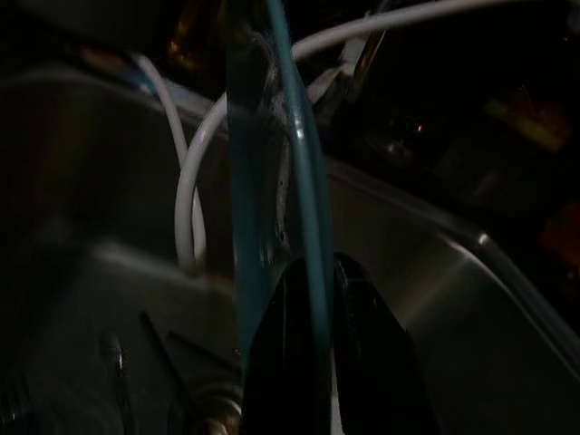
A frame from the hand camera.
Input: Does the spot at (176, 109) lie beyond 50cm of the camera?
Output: nope
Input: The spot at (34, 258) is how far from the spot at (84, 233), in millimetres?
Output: Estimated: 54mm.
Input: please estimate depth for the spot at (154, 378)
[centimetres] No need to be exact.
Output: I'd say 34cm.
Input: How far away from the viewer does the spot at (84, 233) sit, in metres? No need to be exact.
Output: That's 0.38m.
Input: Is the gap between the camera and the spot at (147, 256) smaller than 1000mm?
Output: yep
